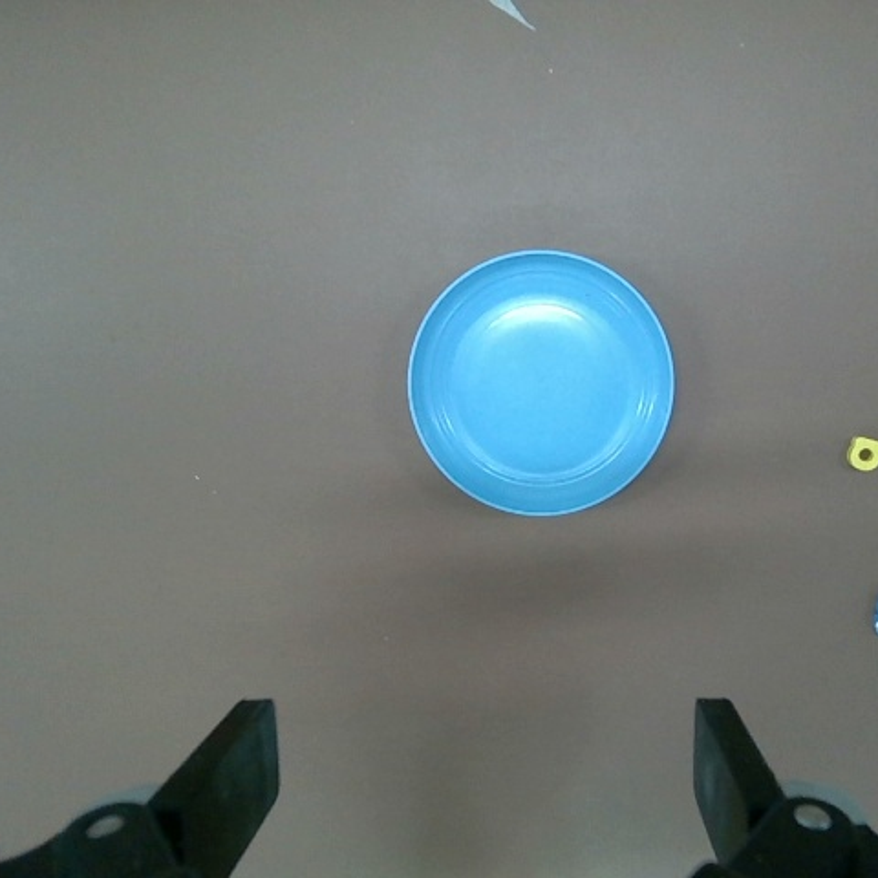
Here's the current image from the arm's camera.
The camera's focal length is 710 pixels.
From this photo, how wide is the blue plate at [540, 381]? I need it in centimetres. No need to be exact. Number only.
20

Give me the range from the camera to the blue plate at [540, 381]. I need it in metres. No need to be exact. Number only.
0.55

